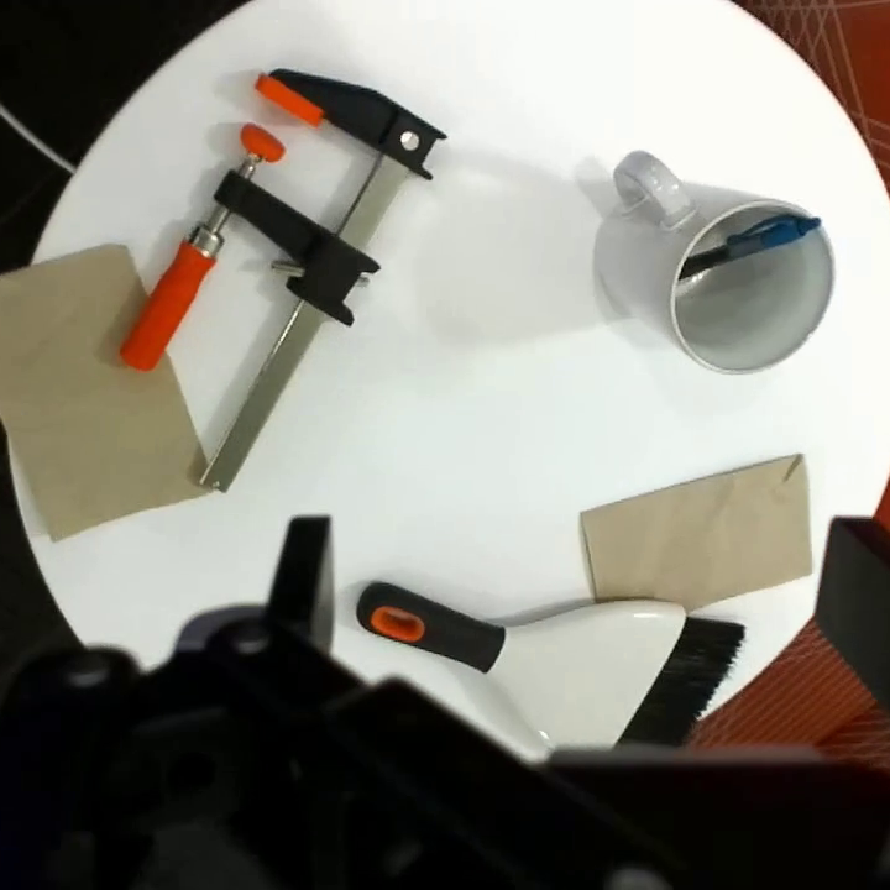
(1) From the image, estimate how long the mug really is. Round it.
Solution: 0.14 meters.
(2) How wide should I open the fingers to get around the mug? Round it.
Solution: 0.09 meters.
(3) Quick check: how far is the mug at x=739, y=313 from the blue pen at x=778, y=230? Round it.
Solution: 0.07 meters.
